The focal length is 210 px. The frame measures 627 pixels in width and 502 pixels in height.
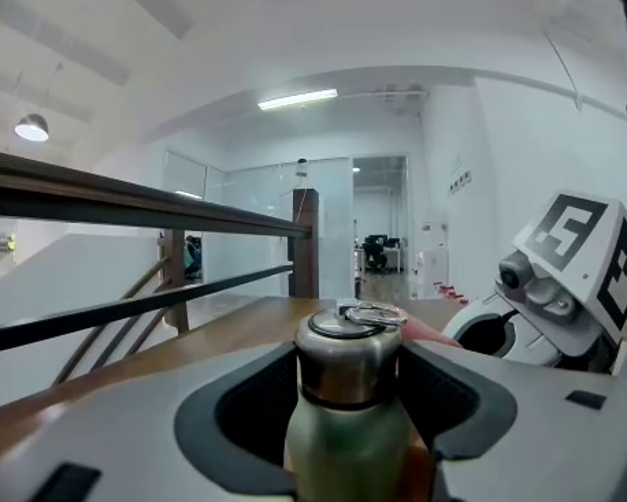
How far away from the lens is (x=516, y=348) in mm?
89

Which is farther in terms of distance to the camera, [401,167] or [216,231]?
[401,167]

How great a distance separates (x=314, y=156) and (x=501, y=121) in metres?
3.09

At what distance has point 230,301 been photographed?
3.61 m

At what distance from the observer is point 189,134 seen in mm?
3302

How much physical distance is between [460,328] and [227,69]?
2581mm

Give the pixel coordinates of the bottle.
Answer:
(345,431)

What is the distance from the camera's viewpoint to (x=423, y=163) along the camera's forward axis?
305.1cm

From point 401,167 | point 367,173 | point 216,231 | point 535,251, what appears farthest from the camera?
point 367,173

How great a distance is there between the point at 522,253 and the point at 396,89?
3566 mm

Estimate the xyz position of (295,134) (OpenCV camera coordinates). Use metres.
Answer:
(-0.417, -2.225, 3.710)

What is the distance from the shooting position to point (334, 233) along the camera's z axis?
358.3cm

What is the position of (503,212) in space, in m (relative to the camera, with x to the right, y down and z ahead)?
(1.195, -0.242, 0.971)

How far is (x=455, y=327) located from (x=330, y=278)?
11.461 feet

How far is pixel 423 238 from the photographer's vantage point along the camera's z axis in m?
2.28

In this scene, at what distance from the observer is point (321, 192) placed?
3.63 metres

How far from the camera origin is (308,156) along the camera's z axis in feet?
11.97

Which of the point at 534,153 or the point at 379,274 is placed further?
the point at 379,274
